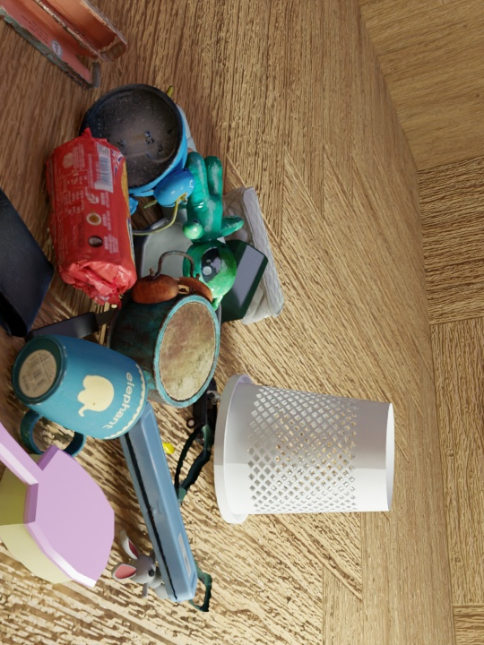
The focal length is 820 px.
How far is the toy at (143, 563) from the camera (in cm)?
83.1
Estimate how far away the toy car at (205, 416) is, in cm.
102.8
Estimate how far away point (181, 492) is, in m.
0.943
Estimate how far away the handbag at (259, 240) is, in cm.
120.9
